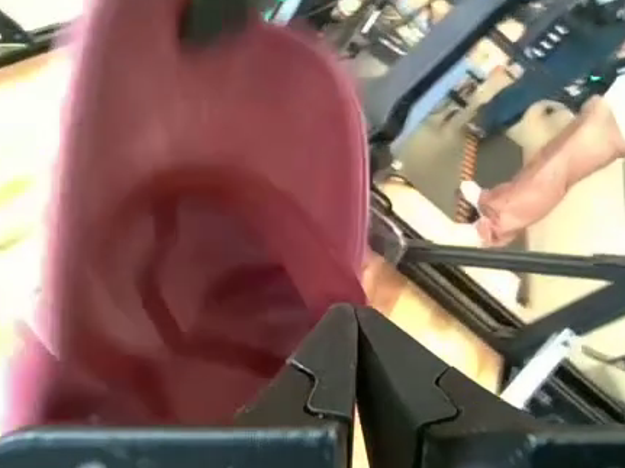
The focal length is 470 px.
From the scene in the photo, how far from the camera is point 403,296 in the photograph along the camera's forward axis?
2.144 feet

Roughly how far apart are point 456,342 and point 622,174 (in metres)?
3.71

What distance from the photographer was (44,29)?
585 millimetres

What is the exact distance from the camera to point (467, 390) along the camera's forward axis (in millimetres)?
66

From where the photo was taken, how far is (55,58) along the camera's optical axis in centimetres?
58.2

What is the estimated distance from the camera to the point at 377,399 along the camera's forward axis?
80mm

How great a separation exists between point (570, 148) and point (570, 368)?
5.104 ft

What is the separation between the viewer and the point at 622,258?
54.3 cm

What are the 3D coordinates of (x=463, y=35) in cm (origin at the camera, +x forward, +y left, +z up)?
(50.0, -16.0, 21.0)

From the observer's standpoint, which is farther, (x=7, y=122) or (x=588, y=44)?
(x=588, y=44)

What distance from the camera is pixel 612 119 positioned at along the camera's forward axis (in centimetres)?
183.1

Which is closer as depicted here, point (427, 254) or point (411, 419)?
point (411, 419)

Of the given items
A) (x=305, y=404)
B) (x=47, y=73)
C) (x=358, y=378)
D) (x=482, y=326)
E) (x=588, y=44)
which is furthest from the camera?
(x=588, y=44)

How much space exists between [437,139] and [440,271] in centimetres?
218.1

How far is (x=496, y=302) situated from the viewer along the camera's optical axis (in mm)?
712

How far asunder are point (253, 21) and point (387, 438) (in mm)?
194

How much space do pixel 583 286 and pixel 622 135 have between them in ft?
5.08

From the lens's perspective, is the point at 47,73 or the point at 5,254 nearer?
the point at 5,254

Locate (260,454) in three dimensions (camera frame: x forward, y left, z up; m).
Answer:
(0.034, 0.004, -0.016)

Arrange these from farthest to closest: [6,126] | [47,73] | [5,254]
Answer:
[47,73] > [6,126] > [5,254]

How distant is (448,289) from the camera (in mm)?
682

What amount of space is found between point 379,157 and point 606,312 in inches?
13.53

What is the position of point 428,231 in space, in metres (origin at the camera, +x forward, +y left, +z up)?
(0.731, -0.181, 0.004)
